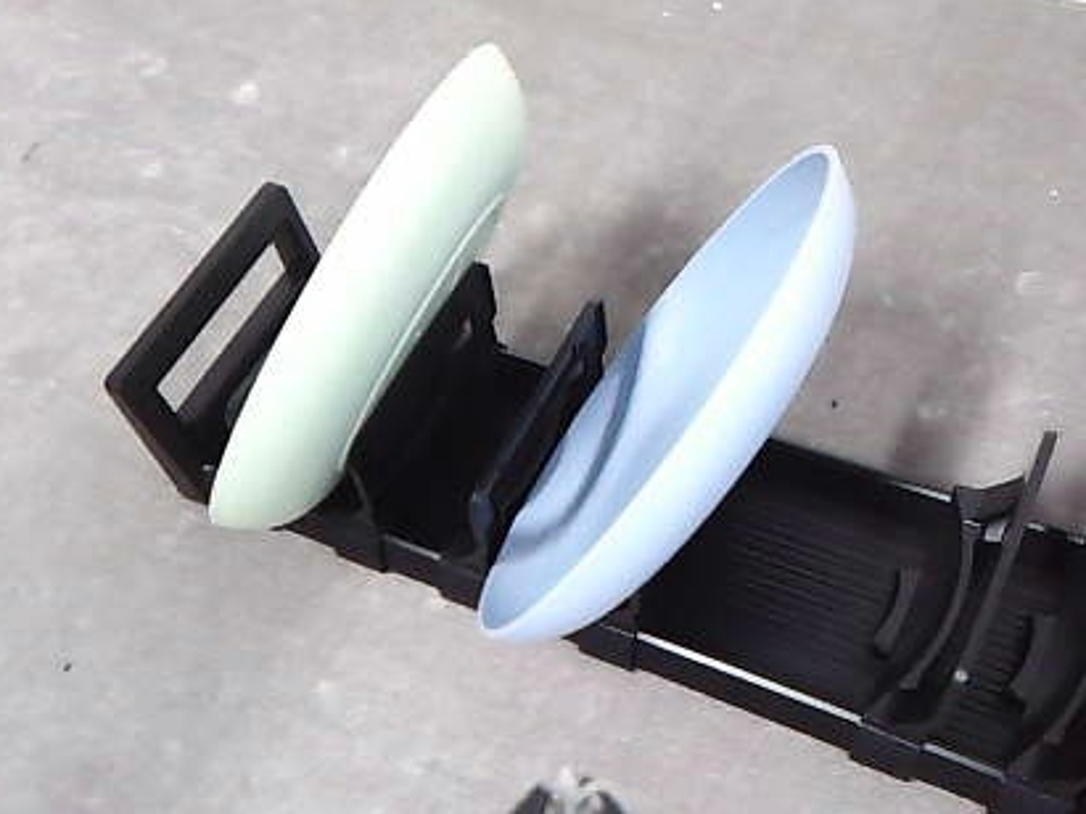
Suppose the right side of the image were blacked out. Would the green plate near (376,281) be hidden? Answer in JSON.
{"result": "no"}
Would panning the wrist camera slightly right bring the whole rack near (823,590) nearer the image centre? Answer in JSON.
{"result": "yes"}
